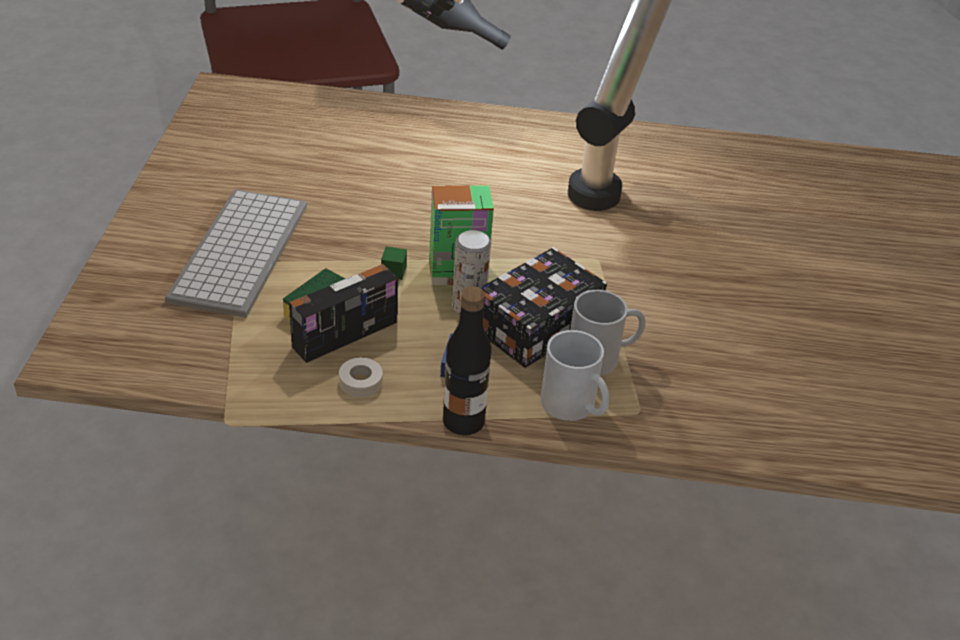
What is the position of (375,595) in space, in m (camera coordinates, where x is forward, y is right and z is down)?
(2.227, -0.200, 0.526)

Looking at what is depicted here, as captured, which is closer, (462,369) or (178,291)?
(462,369)

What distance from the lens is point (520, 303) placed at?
1718 millimetres

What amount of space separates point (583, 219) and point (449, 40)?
2059 mm

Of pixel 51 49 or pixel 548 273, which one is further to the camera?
pixel 51 49

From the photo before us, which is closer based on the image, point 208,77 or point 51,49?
point 208,77

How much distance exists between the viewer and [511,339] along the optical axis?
5.651 feet

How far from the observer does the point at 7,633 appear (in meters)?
2.117

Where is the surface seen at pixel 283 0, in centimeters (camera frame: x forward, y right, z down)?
(406.1, -68.4, -111.2)

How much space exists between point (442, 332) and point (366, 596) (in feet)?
2.280

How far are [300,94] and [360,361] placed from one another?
793 mm

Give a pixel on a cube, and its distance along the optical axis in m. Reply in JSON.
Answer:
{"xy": [395, 260], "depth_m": 1.847}

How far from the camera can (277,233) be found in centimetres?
191.1

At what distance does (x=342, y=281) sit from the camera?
171.6cm

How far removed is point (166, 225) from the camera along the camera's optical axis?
1939 mm

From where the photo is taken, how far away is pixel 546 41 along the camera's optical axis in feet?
12.962

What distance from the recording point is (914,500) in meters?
1.595

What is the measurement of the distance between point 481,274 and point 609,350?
0.737ft
